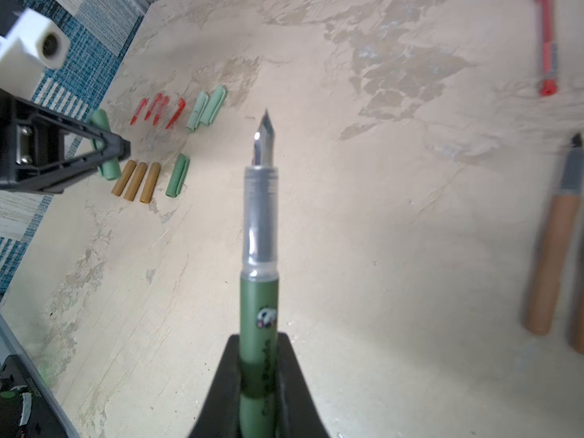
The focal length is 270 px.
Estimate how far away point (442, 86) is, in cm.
23.2
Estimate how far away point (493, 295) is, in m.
0.171
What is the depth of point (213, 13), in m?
0.483
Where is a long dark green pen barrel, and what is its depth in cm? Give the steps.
Pixel: (259, 277)
Edges: (240, 277), (278, 277)
Apparent size = 278 − 240 = 38 px
True size ≈ 1.1 cm
Depth = focal length × true size / apparent size = 270 × 1.1 / 38 = 7.8 cm
